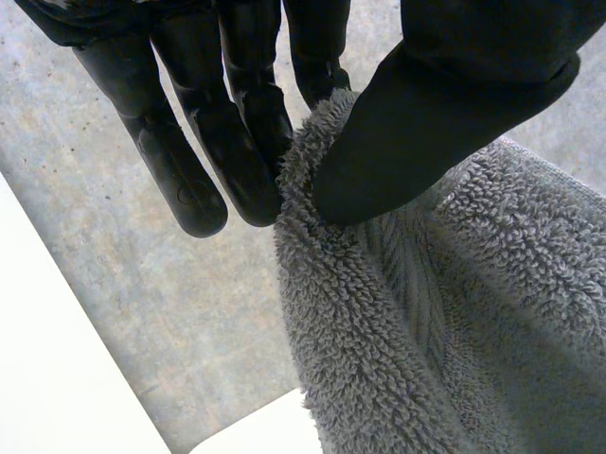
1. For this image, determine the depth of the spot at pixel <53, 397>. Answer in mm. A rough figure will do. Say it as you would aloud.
four hundred sixty-nine millimetres
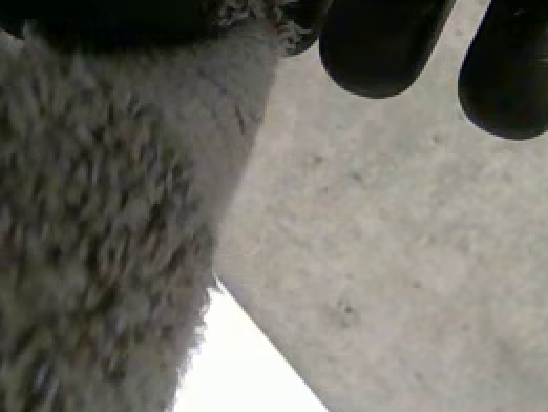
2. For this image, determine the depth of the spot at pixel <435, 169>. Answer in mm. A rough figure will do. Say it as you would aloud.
seven hundred four millimetres
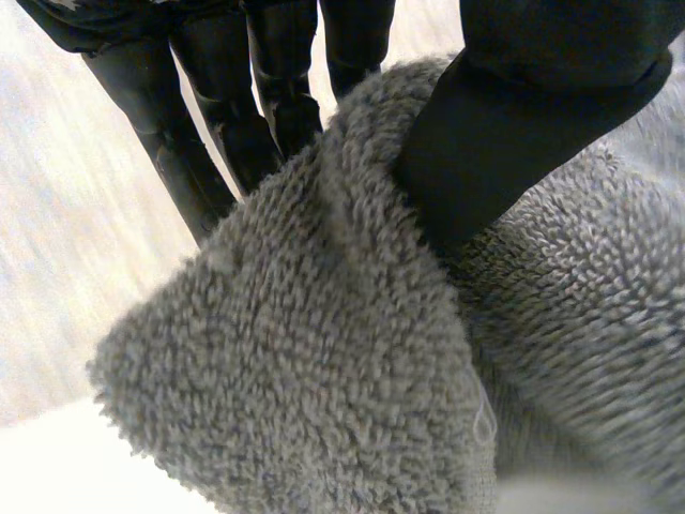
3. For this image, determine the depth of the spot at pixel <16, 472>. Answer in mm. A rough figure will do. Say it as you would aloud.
four hundred eighty-three millimetres
